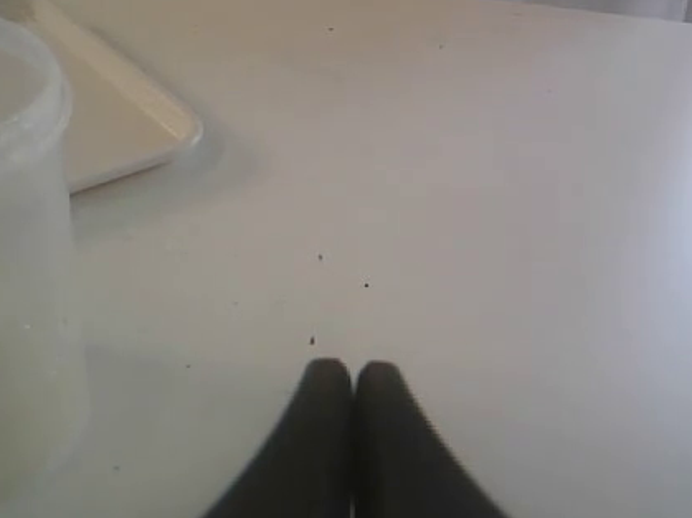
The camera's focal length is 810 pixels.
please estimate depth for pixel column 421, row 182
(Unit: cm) Depth: 39.9 centimetres.
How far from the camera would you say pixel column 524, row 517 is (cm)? 25.6 centimetres, roughly.
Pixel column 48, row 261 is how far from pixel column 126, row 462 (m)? Around 0.082 metres, point to point.
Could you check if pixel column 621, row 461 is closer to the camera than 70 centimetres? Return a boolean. True
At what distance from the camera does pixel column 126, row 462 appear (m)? Somewhere near 0.257 metres.
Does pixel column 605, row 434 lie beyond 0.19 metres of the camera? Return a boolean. True
